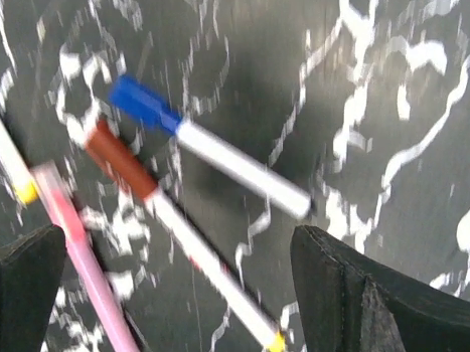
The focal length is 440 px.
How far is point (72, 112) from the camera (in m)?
0.203
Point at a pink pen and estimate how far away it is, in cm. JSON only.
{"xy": [53, 191], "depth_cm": 20.8}
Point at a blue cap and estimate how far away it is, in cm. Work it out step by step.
Position in the image: (133, 98)
Opposite edges: (114, 86), (177, 126)
Apparent size = √((177 - 114)² + (126 - 86)²) = 75 px
Actual size ≈ 3.2 cm
Depth = focal length × actual size / apparent size = 440 × 3.2 / 75 = 18.8 cm
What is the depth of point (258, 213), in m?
0.205
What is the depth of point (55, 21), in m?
0.192
